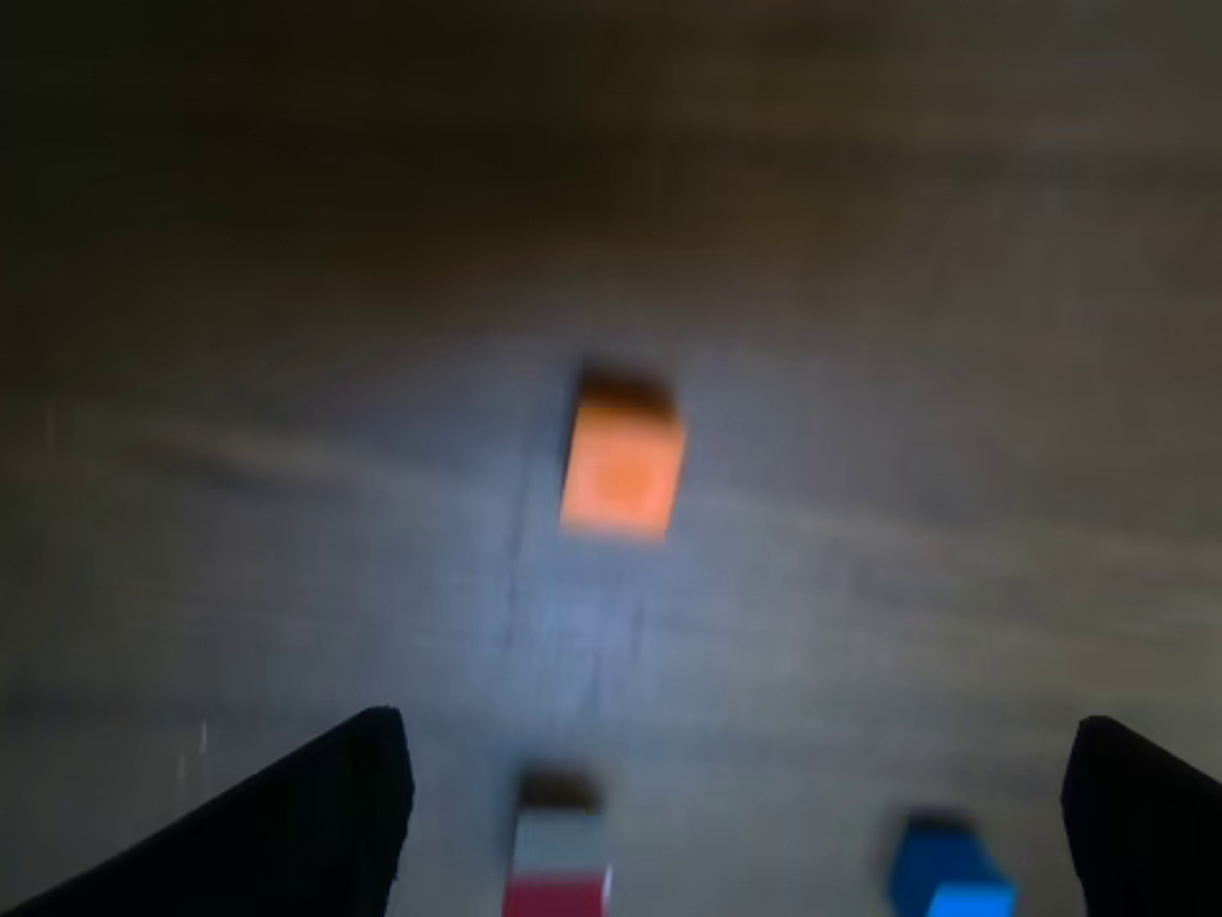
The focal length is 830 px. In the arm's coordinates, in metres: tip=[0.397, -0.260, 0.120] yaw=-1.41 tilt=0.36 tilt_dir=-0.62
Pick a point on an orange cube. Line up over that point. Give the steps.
Orange cube: at (622, 464)
Going straight down, the gripper lands at: (646, 520)
Gap right in the image ~ -0.006 m
Gap up in the image ~ 0.014 m
Image right, in the arm's axes = (cos(yaw), sin(yaw)) = (cos(-1.41), sin(-1.41)) = (0.160, -0.987)
Image up, in the arm's axes = (-sin(yaw), cos(yaw)) = (0.987, 0.160)
Move = gap right * image right + gap up * image up = -0.006 * (0.160, -0.987) + 0.014 * (0.987, 0.160) = (0.013, 0.008) m
Target = tip + move = (0.397, -0.260) + (0.013, 0.008) = (0.410, -0.252) m
Distance to move = sqrt(0.013**2 + 0.008**2) = 0.015 m
Lined up before the move (within 0.02 m)? 0.015 < 0.02, so yes
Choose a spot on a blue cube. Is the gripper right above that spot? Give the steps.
Blue cube: at (955, 872)
Going straight down, the gripper lands at: (646, 520)
Gap right in the image ~ 0.090 m
Gap up in the image ~ -0.115 m
Image right, in the arm's axes = (cos(yaw), sin(yaw)) = (cos(-1.41), sin(-1.41)) = (0.160, -0.987)
Image up, in the arm's axes = (-sin(yaw), cos(yaw)) = (0.987, 0.160)
Move = gap right * image right + gap up * image up = 0.090 * (0.160, -0.987) + (-0.115) * (0.987, 0.160) = (-0.099, -0.107) m
Target = tip + move = (0.397, -0.260) + (-0.099, -0.107) = (0.298, -0.367) m
Distance to move = sqrt((-0.099)**2 + (-0.107)**2) = 0.146 m
Lined up (within 0.02 m)? 0.146 >= 0.02, so no
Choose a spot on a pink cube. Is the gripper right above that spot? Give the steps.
Pink cube: at (558, 862)
Going straight down, the gripper lands at: (646, 520)
Gap right in the image ~ -0.025 m
Gap up in the image ~ -0.094 m
Image right, in the arm's axes = (cos(yaw), sin(yaw)) = (cos(-1.41), sin(-1.41)) = (0.160, -0.987)
Image up, in the arm's axes = (-sin(yaw), cos(yaw)) = (0.987, 0.160)
Move = gap right * image right + gap up * image up = -0.025 * (0.160, -0.987) + (-0.094) * (0.987, 0.160) = (-0.097, 0.010) m
Target = tip + move = (0.397, -0.260) + (-0.097, 0.010) = (0.300, -0.250) m
Distance to move = sqrt((-0.097)**2 + 0.010**2) = 0.098 m
Lined up (within 0.02 m)? 0.098 >= 0.02, so no
